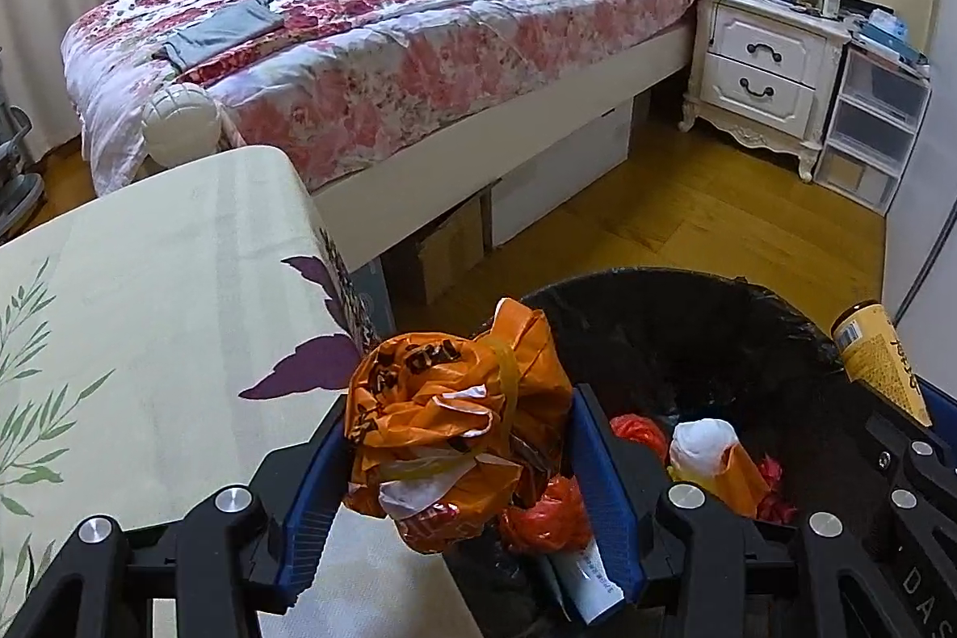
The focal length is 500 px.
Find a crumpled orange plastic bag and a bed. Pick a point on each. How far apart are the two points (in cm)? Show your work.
Crumpled orange plastic bag: pixel (448, 416), depth: about 9.0 cm
Bed: pixel (375, 29), depth: about 64.2 cm
Gap across the image: about 40.4 cm
Depth gap = 64.2 - 9.0 = 55.2 cm
Straight-line distance = sqrt(gap across the image^2 + depth gap^2) = sqrt(40.4^2 + 55.2^2) = 68.4 cm
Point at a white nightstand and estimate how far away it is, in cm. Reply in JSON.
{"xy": [764, 69], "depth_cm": 128.3}
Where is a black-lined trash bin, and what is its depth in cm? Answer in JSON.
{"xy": [698, 320], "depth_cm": 30.6}
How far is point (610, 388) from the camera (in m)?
0.318
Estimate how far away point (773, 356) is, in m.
0.278
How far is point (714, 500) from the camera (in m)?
0.071
